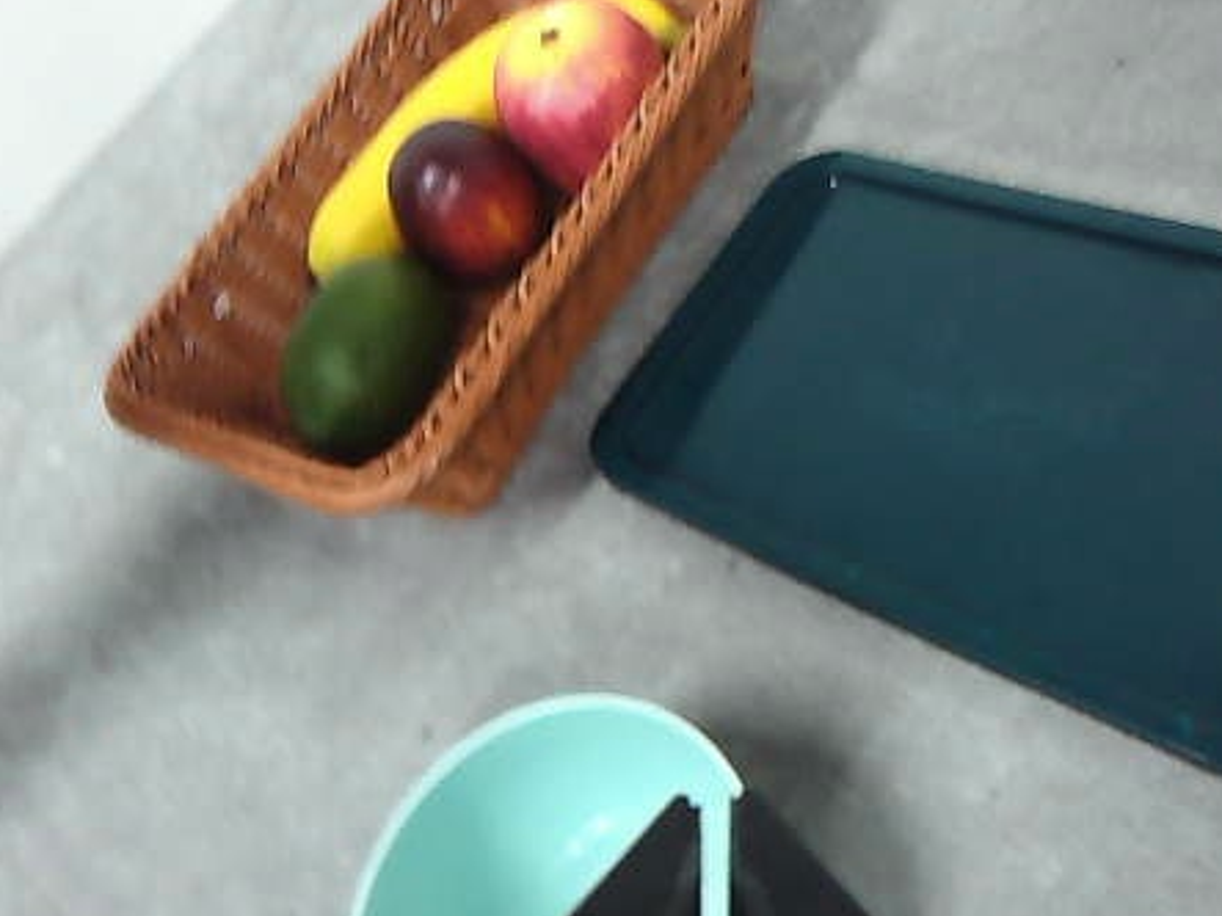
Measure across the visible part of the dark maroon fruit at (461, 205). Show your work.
Real size ≈ 5.3 cm
Opposite edges: (418, 249), (514, 153)
Size in the image = √((514 - 418)² + (249 - 153)²) = 136 px
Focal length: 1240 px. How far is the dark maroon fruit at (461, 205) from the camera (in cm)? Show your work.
Distance from the camera = focal length · real size / size in the image = 1240 · 5.3 / 136 = 48.3 cm
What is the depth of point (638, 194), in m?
0.473
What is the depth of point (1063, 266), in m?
0.421
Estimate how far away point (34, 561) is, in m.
0.571
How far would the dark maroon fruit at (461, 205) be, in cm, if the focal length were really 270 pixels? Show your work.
Distance from the camera = focal length · real size / size in the image = 270 · 5.3 / 136 = 10.5 cm
